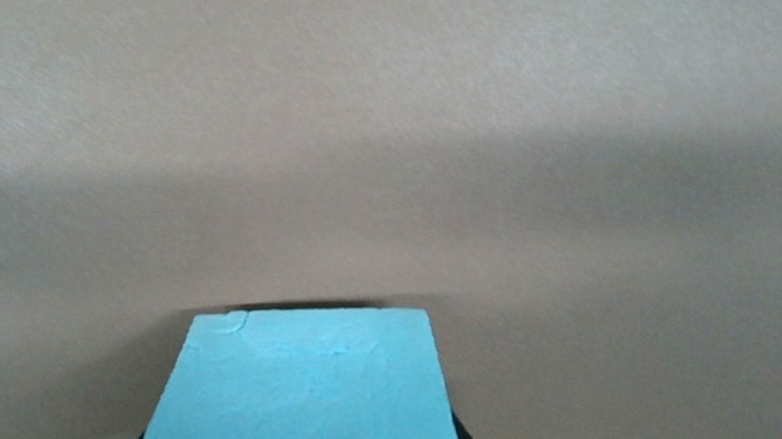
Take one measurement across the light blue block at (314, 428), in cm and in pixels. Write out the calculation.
Real size: about 6.1 cm
Opposite edges: (148, 428), (454, 428)
Apparent size = 454 - 148 = 306 px
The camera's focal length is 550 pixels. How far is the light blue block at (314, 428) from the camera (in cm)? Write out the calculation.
Distance = focal length * real size / apparent size = 550 * 6.1 / 306 = 11.0 cm
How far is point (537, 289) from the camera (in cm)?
16.5
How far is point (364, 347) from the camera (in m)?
0.132
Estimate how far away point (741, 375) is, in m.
0.176
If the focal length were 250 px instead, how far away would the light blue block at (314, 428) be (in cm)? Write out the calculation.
Distance = focal length * real size / apparent size = 250 * 6.1 / 306 = 5.0 cm
